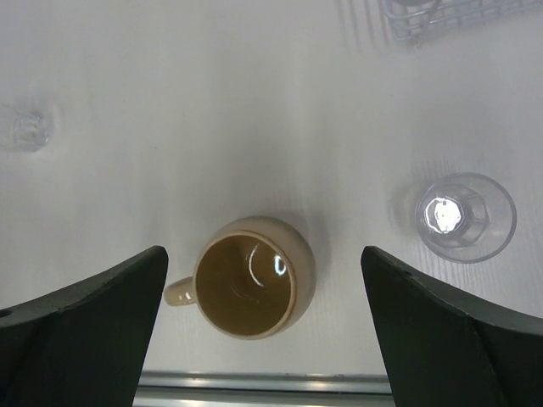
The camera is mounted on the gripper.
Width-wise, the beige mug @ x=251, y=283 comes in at 9 cm.
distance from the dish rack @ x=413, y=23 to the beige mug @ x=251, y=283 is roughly 29 cm
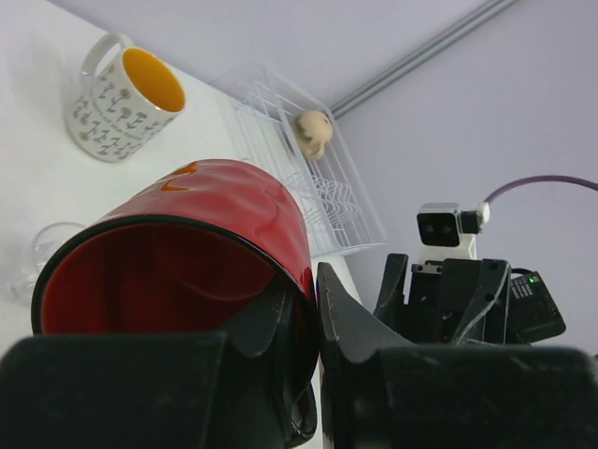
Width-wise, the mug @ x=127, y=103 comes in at 14 cm.
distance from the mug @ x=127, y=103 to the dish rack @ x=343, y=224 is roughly 66 cm
